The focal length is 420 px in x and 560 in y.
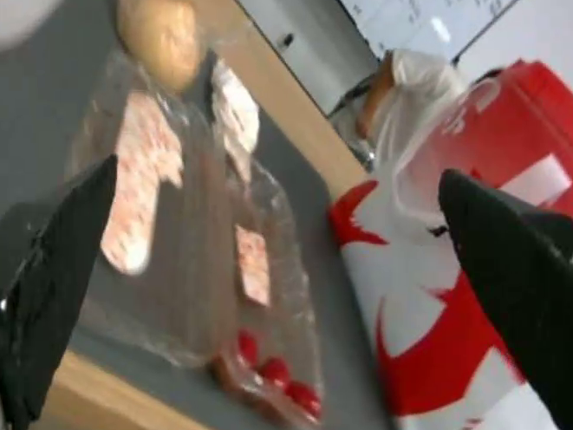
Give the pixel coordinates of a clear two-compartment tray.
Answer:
(201,250)

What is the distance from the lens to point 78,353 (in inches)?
8.20

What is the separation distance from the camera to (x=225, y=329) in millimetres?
280

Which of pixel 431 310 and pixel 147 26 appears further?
pixel 431 310

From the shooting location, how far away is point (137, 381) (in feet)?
0.762

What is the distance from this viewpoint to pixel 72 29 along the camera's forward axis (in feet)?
1.025

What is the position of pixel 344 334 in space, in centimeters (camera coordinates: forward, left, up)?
(48.6, -6.3, -9.9)

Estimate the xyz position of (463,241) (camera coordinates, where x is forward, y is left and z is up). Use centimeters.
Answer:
(12.2, -4.8, -0.5)

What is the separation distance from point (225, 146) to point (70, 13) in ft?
0.552

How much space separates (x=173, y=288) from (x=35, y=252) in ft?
0.673

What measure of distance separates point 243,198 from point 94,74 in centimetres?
16.3

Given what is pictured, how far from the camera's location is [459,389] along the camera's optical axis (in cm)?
43.1

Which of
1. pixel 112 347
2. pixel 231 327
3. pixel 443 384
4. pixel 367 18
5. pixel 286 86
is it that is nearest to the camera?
pixel 112 347

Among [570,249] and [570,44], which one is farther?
[570,44]

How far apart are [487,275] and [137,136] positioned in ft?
0.869

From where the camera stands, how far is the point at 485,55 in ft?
9.981

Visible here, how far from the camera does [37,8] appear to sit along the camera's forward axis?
0.765 ft

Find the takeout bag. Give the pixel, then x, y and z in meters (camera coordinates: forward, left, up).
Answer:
[426, 363], at (0.450, -0.141, -0.113)

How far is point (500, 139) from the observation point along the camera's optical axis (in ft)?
1.360
